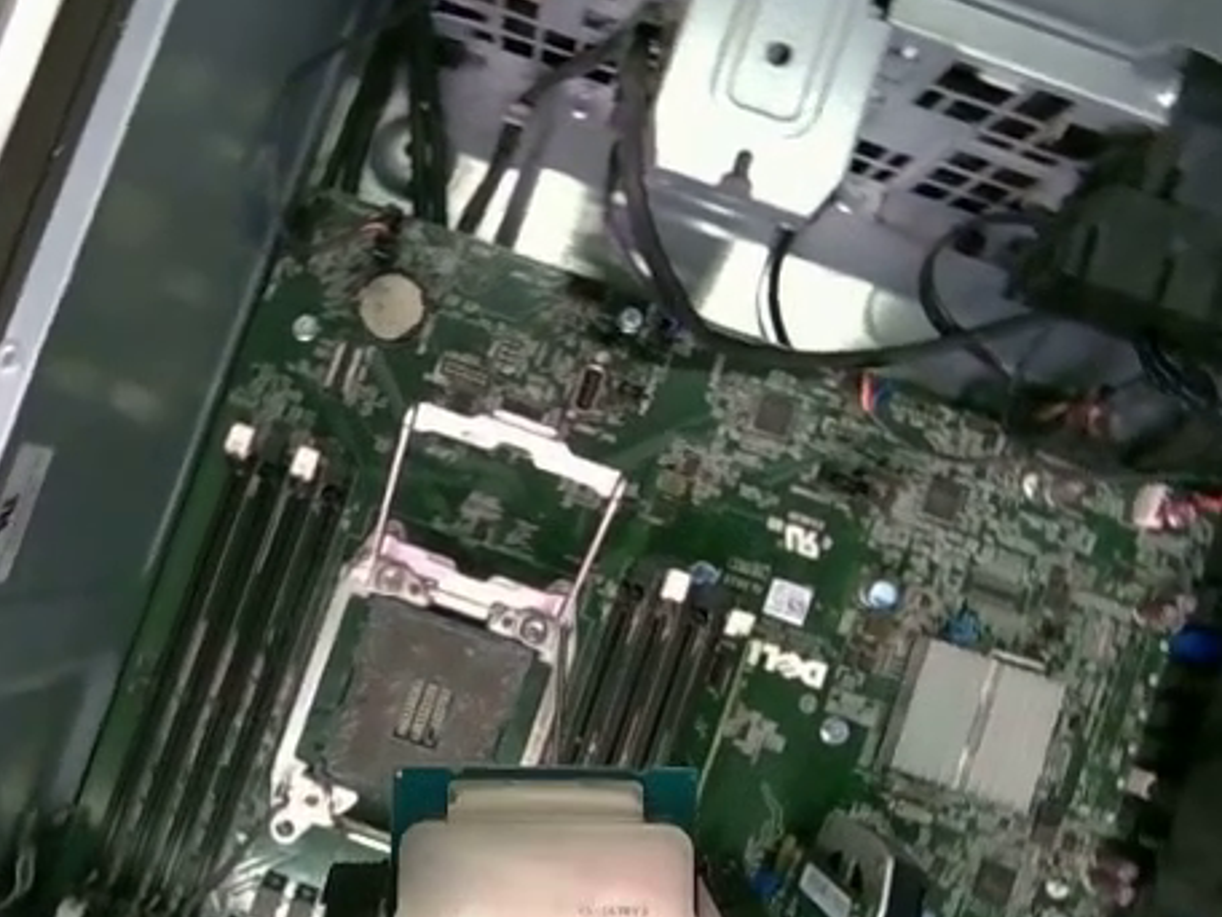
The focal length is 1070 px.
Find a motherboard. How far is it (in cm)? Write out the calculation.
Location: (497, 524)
Edges: (161, 566), (1101, 846)
Size in the image = √((1101 − 161)² + (846 − 566)²) = 981 px
True size ≈ 30.0 cm
Distance = focal length × true size ÷ size in the image = 1070 × 30.0 ÷ 981 = 32.7 cm
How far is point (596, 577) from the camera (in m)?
0.327
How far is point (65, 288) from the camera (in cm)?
18.2
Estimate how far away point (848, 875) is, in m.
0.274
